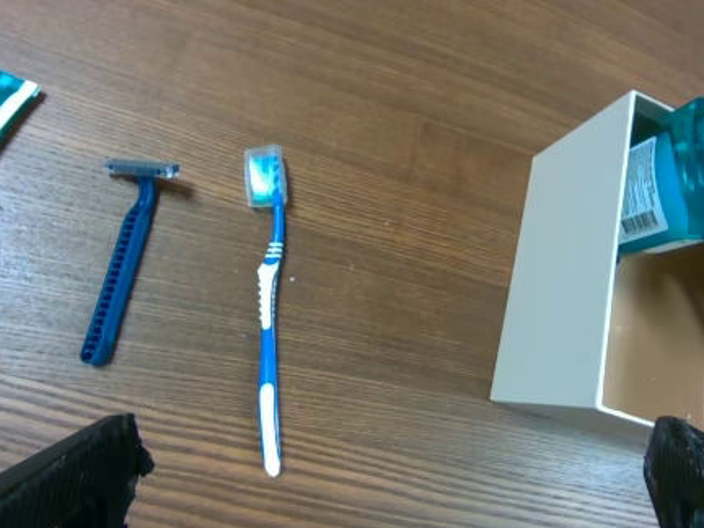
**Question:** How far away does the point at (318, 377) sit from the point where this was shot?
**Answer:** 31.3 centimeters or so.

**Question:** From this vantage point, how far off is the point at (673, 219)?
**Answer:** 27.9 centimeters or so.

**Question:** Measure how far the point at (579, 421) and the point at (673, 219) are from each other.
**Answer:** 13.1 centimeters or so.

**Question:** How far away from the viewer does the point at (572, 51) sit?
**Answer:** Maybe 42.0 centimeters.

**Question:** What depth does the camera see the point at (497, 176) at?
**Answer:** I'd say 37.4 centimeters.

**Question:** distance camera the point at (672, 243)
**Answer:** 29.7 centimeters.

